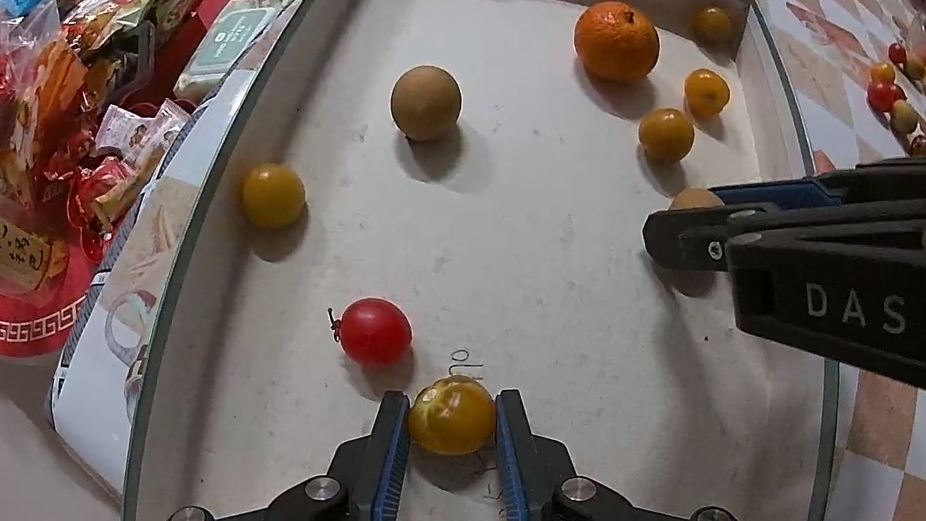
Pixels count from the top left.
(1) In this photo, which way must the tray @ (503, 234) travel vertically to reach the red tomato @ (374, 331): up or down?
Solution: down
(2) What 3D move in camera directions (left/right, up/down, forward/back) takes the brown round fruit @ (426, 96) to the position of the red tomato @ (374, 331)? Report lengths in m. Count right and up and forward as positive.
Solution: [-0.013, -0.074, -0.016]
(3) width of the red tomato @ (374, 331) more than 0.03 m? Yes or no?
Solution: No
